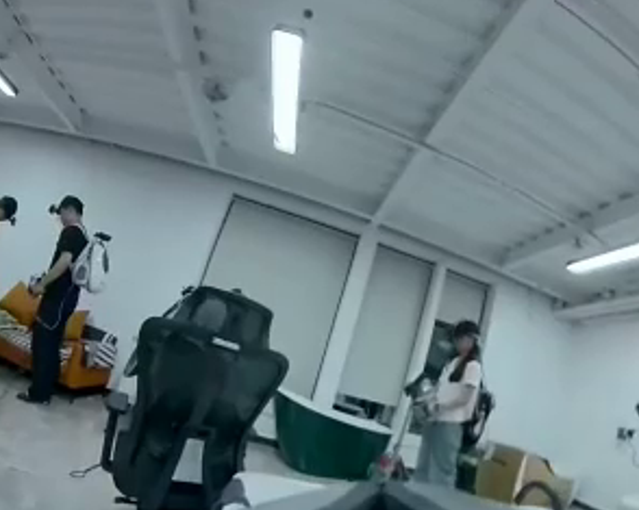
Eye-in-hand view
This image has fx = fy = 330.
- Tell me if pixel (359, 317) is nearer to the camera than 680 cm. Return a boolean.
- true
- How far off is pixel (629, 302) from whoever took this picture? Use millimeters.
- about 2634 mm
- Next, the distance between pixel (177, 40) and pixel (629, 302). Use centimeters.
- about 473.4 cm
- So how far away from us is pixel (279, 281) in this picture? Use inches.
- about 141.2 in
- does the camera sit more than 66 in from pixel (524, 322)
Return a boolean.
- true
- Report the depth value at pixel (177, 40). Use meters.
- about 2.020 m
